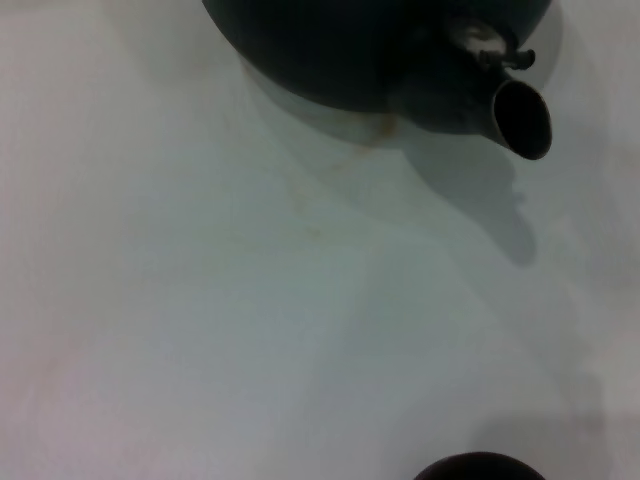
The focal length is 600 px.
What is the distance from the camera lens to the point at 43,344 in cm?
20.2

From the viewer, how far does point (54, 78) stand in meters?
0.234

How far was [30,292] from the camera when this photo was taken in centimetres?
20.7

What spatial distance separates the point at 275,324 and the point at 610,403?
0.387 ft

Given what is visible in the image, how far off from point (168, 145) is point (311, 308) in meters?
0.082

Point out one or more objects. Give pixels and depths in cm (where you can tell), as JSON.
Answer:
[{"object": "teapot", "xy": [340, 51], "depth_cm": 17.9}, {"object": "teacup", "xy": [480, 468]}]

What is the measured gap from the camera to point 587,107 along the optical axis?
9.72 inches

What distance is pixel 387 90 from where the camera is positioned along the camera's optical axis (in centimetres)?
18.8

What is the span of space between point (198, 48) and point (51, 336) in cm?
12.2

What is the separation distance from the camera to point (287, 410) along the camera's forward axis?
0.658 ft

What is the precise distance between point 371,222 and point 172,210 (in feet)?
0.239

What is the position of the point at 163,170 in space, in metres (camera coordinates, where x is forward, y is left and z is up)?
(0.225, 0.060, 0.026)

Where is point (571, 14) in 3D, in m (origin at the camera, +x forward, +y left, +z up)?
(0.261, -0.104, 0.097)

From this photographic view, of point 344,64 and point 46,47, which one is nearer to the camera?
point 344,64

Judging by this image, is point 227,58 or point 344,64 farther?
point 227,58

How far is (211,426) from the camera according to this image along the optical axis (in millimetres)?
197

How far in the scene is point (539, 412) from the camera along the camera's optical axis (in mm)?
206
